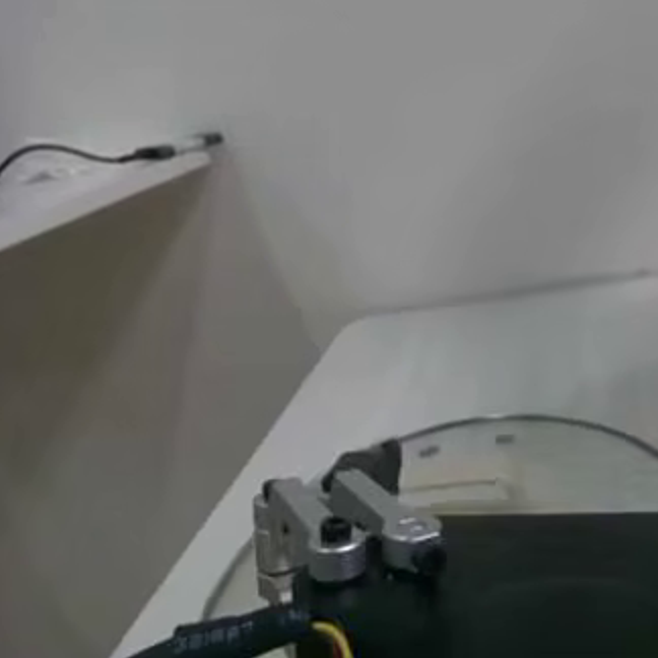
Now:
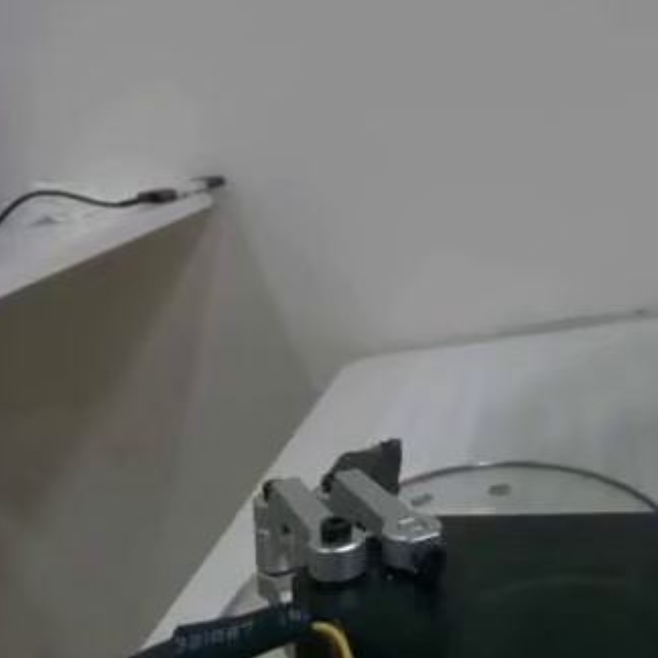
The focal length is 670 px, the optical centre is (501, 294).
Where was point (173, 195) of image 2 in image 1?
[171, 152]
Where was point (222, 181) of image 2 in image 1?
[220, 139]
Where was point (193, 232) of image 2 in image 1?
[191, 190]
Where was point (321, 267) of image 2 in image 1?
[321, 226]
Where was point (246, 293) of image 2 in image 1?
[245, 252]
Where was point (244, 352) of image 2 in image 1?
[244, 312]
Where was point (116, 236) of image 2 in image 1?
[113, 193]
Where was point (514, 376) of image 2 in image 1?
[515, 334]
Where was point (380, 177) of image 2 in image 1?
[380, 135]
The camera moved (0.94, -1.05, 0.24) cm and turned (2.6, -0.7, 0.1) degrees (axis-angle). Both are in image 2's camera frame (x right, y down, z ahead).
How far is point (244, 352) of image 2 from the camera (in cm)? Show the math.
In image 1: (244, 312)
Lens distortion: small
Without the rotation = (244, 312) rotated by (-2.6, 0.7, -0.1) degrees = (253, 343)
Disparity in x = 253 - 244 = 9 px, too small to triangulate
Depth by eye ~ 77.5 cm
